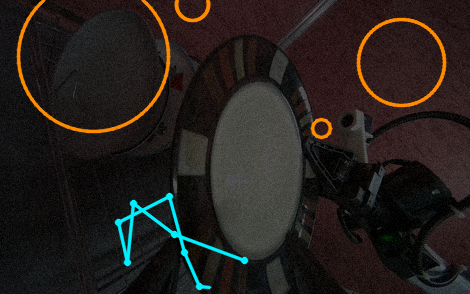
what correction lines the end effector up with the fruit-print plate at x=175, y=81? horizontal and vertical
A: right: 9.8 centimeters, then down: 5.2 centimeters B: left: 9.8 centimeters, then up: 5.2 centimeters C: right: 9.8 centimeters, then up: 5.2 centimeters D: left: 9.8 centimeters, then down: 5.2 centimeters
B: left: 9.8 centimeters, then up: 5.2 centimeters
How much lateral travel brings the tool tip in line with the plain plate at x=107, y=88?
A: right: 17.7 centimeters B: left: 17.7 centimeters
B: left: 17.7 centimeters
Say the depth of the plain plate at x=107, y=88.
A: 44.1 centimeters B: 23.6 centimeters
B: 23.6 centimeters
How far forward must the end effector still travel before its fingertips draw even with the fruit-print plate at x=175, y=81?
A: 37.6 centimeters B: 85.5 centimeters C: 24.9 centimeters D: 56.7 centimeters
C: 24.9 centimeters
